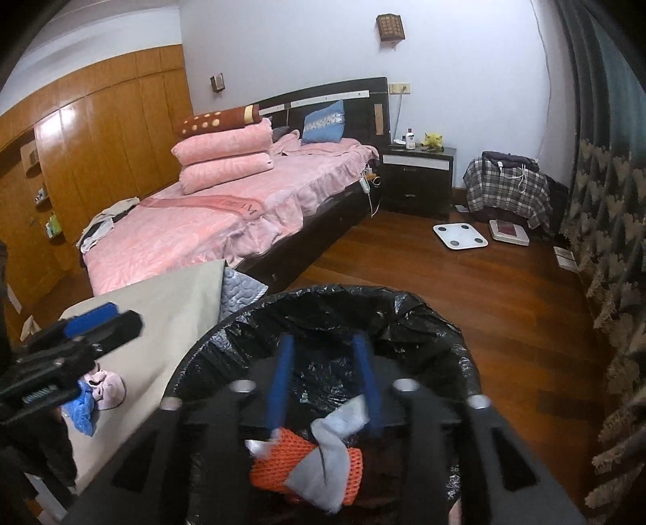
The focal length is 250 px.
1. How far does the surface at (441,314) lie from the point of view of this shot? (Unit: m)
0.93
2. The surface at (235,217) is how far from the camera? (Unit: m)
0.89
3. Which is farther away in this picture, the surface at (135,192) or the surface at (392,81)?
surface at (135,192)
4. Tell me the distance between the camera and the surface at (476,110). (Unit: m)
1.22
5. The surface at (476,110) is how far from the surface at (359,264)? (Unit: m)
1.45
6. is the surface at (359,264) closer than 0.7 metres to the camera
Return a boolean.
False
